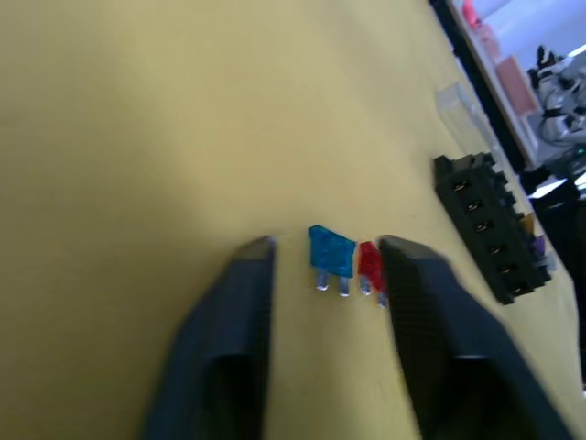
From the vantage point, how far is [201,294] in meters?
0.082

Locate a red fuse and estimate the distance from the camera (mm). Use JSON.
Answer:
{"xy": [370, 267], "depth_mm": 121}

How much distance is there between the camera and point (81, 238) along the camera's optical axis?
70 millimetres

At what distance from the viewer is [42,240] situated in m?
0.066

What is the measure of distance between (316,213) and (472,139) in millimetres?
261

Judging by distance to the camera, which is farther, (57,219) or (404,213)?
(404,213)

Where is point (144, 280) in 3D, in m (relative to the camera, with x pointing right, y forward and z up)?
(-0.031, 0.074, -0.013)

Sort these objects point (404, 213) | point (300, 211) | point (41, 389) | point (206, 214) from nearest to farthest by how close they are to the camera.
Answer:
point (41, 389) < point (206, 214) < point (300, 211) < point (404, 213)

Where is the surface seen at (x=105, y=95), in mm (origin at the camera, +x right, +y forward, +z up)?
(-45, 88, 30)

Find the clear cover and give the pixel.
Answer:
(460, 109)

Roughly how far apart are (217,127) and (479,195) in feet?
0.548

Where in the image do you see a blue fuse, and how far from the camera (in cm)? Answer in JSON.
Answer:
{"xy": [329, 251], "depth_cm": 11.2}

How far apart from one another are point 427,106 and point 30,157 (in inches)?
11.49

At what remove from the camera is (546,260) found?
0.219m

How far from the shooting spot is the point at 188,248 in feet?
0.278

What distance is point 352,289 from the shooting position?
12.0cm

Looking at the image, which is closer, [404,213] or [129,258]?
[129,258]

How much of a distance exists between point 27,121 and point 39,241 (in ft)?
0.086

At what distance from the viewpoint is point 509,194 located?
8.45 inches

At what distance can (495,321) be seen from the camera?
64 millimetres
